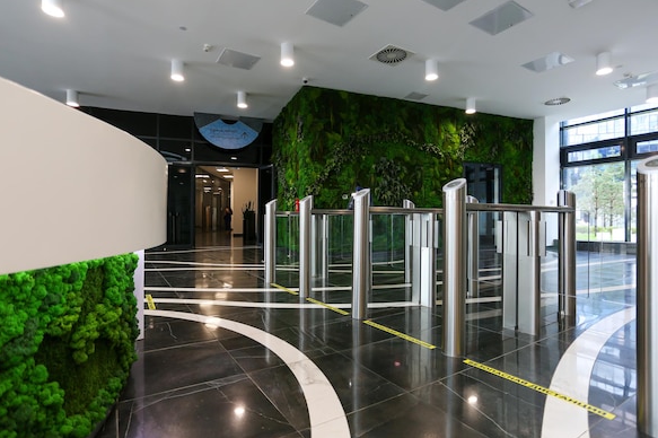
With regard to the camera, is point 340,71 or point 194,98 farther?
point 194,98

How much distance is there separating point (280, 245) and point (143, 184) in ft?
13.7

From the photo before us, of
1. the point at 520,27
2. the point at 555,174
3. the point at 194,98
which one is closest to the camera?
the point at 520,27

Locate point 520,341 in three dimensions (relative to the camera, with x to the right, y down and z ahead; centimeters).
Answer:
(142, 91, 268)

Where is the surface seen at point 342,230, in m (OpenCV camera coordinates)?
(0.21, 0.19, 5.62)

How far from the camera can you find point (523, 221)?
2.90 m

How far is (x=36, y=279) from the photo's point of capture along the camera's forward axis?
1126 mm

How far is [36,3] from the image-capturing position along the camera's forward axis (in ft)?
14.6

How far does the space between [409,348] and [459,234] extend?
0.87m

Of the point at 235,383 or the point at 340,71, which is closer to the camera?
the point at 235,383

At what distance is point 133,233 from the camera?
50.1 inches

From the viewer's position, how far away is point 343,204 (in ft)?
25.7

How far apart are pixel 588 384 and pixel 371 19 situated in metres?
4.66

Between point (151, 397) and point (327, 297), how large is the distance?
254 cm

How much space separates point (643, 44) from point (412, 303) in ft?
18.6

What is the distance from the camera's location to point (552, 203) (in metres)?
10.5

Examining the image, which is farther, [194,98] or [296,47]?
[194,98]

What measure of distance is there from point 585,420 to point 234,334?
2229 mm

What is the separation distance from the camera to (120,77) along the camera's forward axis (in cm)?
678

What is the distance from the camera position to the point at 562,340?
2.69m

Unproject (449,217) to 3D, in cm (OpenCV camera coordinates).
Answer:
(82, -1, 245)

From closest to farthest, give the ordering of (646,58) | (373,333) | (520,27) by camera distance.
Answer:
(373,333) → (520,27) → (646,58)

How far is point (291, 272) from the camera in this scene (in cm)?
584
